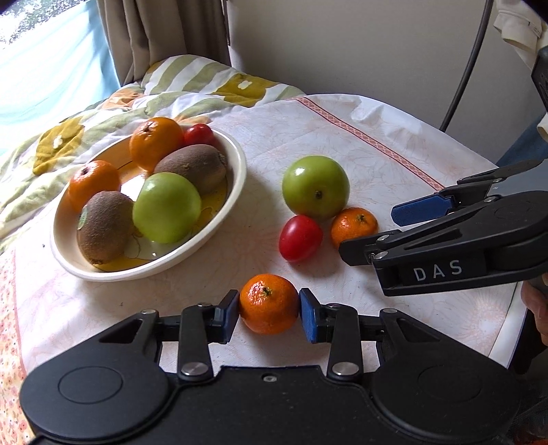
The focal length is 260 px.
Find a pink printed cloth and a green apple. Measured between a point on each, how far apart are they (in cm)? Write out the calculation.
Pink printed cloth: at (394, 160), depth ≈ 27.3 cm
Green apple: at (314, 184), depth ≈ 18.4 cm
Offset across the image ≈ 13.0 cm
Depth offset = 27.3 - 18.4 = 8.9 cm
Total distance = sqrt(offset across the image^2 + depth offset^2) = sqrt(13.0^2 + 8.9^2) = 15.8 cm
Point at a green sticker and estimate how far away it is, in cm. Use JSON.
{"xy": [84, 211], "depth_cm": 16.6}
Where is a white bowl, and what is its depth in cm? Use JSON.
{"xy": [65, 249], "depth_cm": 17.0}
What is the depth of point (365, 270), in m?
0.187
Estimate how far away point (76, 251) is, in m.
0.183
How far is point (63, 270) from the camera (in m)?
0.185
